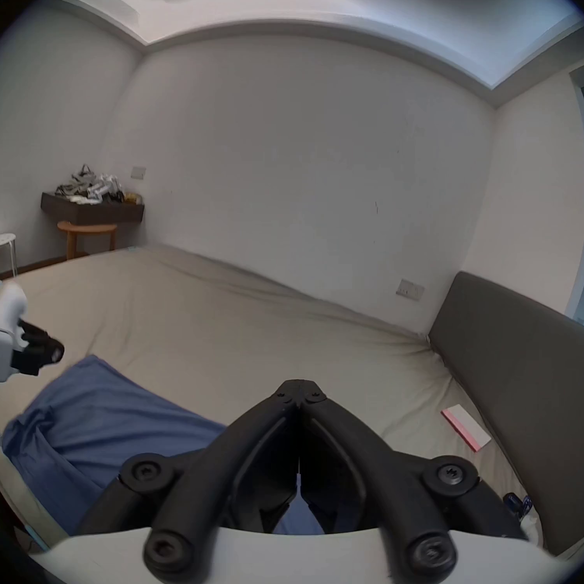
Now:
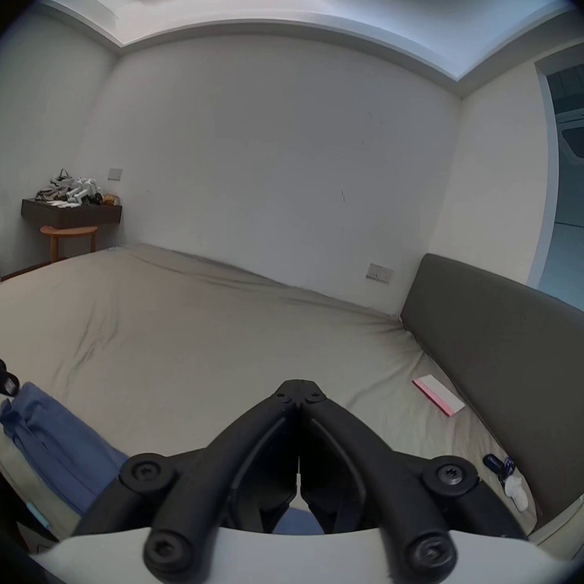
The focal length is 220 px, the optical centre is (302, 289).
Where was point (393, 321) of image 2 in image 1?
[421, 341]
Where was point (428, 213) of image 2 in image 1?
[462, 228]
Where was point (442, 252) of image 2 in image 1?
[476, 271]
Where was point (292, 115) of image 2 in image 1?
[324, 118]
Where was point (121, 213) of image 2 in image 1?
[143, 213]
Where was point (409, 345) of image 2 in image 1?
[437, 370]
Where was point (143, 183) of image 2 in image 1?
[167, 183]
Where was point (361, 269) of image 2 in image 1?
[391, 285]
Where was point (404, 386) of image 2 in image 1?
[433, 418]
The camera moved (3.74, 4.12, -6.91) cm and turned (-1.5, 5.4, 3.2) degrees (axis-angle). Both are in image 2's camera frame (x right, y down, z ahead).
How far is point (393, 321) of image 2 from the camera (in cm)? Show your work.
In image 1: (421, 341)
Lens distortion: too large to triangulate
Depth ≈ 136.5 cm
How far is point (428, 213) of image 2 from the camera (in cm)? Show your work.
In image 1: (462, 228)
Lens distortion: too large to triangulate
Depth ≈ 129.3 cm
